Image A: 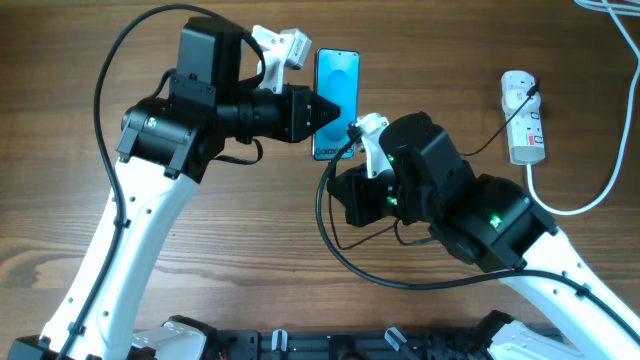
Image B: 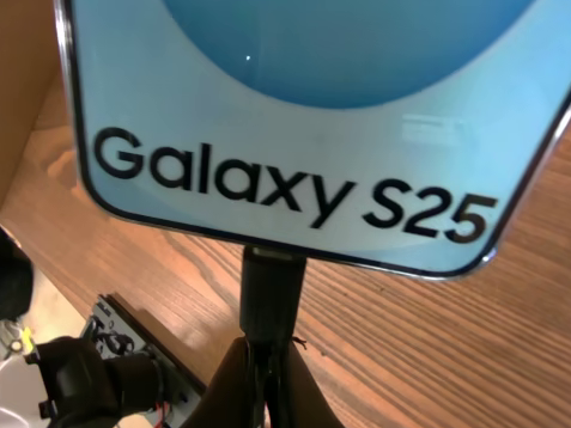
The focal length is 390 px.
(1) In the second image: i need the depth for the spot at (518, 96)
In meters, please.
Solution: about 0.052 m
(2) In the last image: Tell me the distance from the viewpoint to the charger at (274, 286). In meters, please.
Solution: about 0.078 m
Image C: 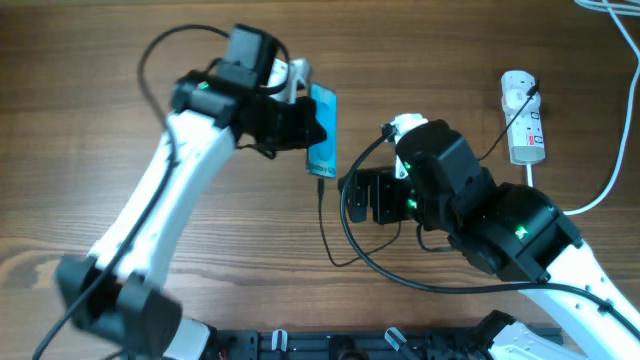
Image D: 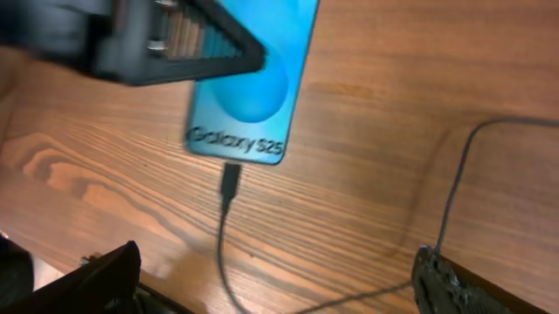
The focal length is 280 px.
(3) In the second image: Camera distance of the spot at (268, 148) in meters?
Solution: about 0.059 m
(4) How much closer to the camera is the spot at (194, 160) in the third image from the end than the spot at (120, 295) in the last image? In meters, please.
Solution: 0.023 m
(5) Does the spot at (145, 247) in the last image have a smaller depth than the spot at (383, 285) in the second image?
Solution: no
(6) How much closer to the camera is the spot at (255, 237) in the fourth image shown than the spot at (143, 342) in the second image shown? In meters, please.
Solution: 0.066 m
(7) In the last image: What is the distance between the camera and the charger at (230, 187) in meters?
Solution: about 0.414 m
